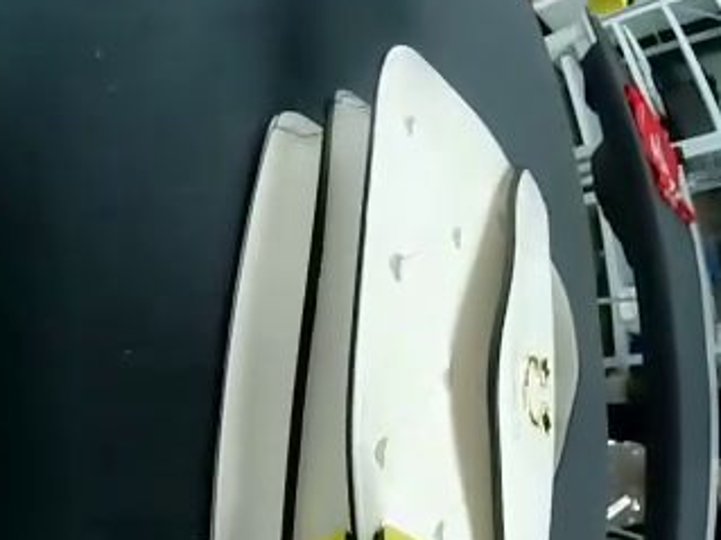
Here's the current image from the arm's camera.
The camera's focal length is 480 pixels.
Would you say the bag near (423, 310) sits under 0.2 m away from the camera? Return JSON.
=> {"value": true}
Give the depth of the spot at (245, 495) relative to the camera. I need it in m. A rough figure will do. Return JSON.
=> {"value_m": 0.12}
I need to know which is nearer the camera, the spot at (285, 86) or the spot at (114, 403). Return JSON.
=> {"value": "spot at (114, 403)"}
How far off is the spot at (93, 484) from whoever took this picture, in m? A rough figure will do. Return JSON.
=> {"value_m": 0.10}
I'd like the distance from the camera to the spot at (283, 443). I need it in m. A rough figure will do. Return JSON.
=> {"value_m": 0.13}
